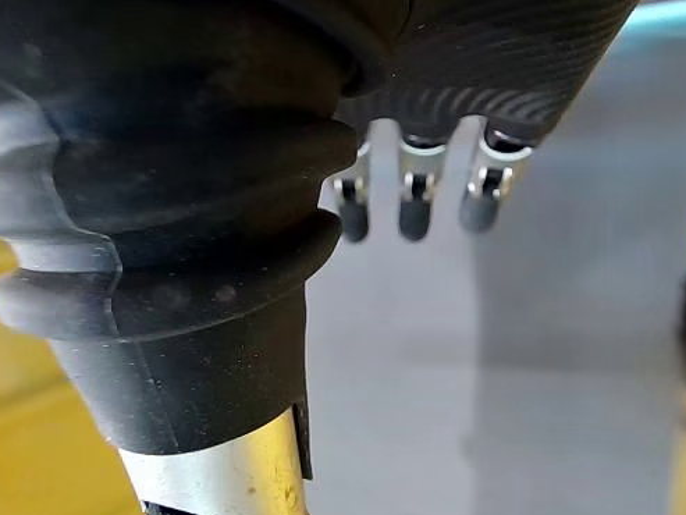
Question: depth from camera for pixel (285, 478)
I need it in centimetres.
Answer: 9.0 cm

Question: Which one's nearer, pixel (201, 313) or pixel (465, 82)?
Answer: pixel (201, 313)

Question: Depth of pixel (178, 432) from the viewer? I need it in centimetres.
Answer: 7.8 cm

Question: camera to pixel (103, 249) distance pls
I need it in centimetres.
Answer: 6.2 cm

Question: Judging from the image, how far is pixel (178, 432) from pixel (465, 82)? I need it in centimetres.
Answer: 8.9 cm

